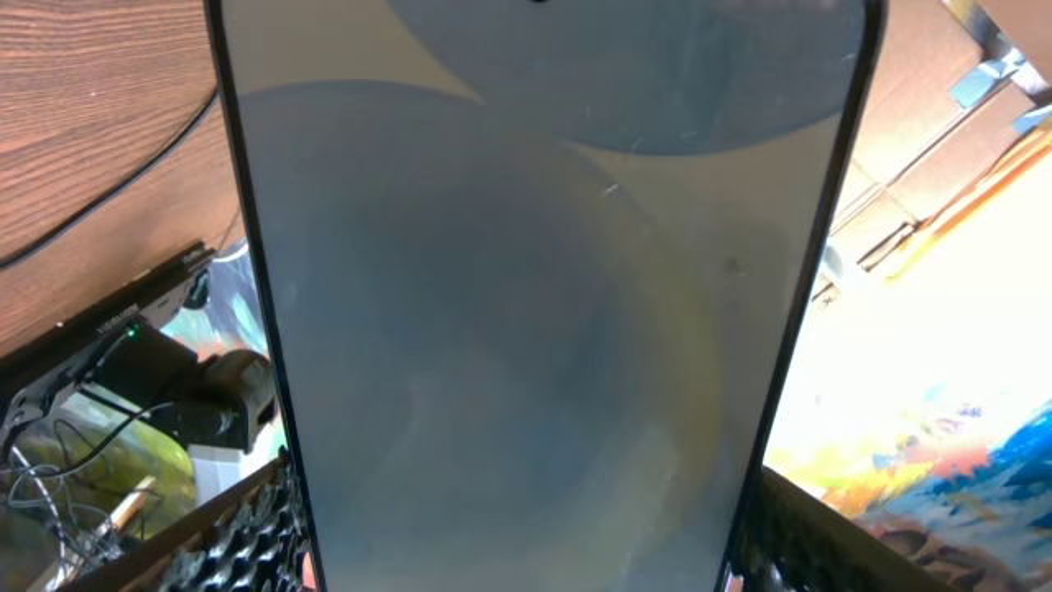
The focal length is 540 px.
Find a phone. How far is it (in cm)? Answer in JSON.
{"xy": [543, 171], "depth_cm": 6.8}
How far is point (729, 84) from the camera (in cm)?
6.3
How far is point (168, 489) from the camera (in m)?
1.344
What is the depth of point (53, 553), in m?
1.212
